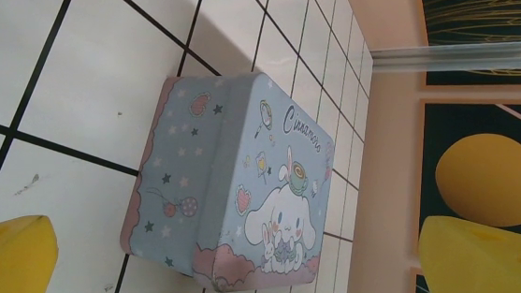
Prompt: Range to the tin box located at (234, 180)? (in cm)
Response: 20.6 centimetres

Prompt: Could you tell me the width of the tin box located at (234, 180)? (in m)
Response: 0.125 metres

